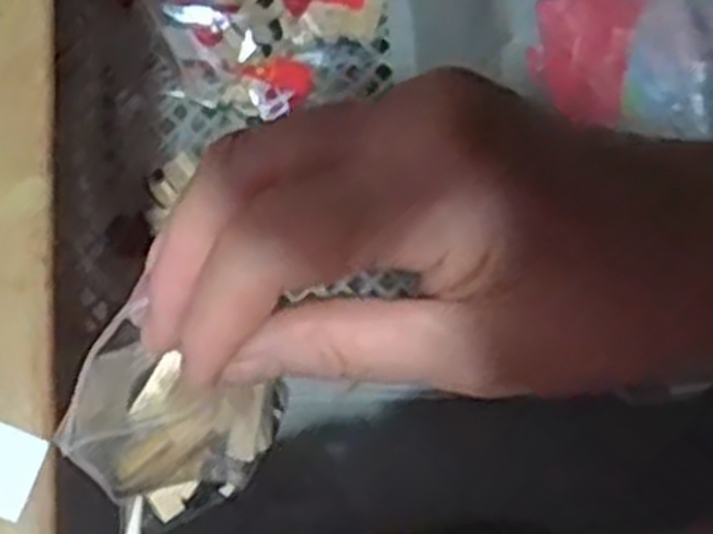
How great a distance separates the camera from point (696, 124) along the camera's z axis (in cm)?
102.9

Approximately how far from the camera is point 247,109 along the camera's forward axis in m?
0.764

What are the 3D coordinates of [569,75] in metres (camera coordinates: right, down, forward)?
(0.163, -0.154, 0.952)

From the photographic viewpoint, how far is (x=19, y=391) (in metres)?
0.321

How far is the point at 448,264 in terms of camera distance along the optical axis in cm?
22.8

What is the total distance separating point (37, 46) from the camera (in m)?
0.344

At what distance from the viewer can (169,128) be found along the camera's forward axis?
75.8 centimetres

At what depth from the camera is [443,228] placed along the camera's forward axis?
225mm

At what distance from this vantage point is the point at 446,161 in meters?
0.222

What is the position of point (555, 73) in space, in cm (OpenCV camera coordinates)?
(15.2, -15.6, 95.1)

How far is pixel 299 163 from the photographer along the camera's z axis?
0.788 feet

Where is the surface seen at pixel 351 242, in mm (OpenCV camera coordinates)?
(-2, -5, 225)
